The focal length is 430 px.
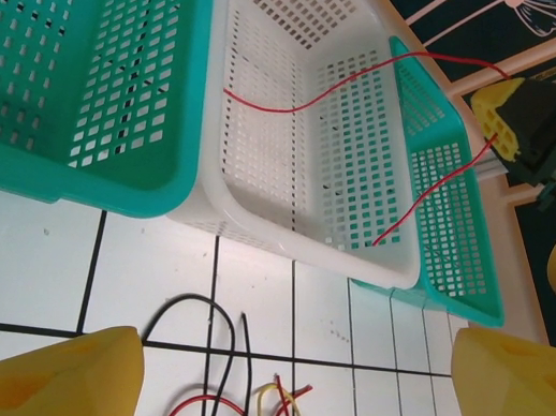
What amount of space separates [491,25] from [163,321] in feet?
1.908

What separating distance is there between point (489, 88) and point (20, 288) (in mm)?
359

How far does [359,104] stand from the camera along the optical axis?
0.491 meters

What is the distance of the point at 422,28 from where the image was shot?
589 millimetres

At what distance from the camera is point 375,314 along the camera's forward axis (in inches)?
20.55

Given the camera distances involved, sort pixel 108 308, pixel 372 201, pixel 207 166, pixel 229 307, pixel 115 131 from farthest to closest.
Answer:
1. pixel 372 201
2. pixel 229 307
3. pixel 108 308
4. pixel 115 131
5. pixel 207 166

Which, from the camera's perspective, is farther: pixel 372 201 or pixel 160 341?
pixel 372 201

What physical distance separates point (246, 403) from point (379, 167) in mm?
264

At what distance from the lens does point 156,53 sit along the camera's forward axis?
0.843 feet

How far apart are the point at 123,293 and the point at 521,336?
74.9 cm

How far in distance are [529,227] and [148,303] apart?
0.779 m

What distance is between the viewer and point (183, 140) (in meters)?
0.218

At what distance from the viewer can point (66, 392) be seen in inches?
2.62

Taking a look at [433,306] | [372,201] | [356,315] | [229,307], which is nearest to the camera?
[229,307]

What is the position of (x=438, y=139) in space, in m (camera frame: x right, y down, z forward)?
(0.272, -0.116, 0.707)

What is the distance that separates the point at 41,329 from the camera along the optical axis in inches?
9.54

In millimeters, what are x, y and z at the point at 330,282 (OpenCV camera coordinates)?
(57, 82, 468)

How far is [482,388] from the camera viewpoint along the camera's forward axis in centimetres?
8.1

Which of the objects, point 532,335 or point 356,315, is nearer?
point 356,315

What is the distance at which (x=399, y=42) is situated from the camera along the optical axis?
1.813ft

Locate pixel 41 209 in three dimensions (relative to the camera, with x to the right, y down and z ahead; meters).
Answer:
(-0.142, 0.001, 0.258)

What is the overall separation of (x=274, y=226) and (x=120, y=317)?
119 millimetres

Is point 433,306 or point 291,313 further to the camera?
point 433,306
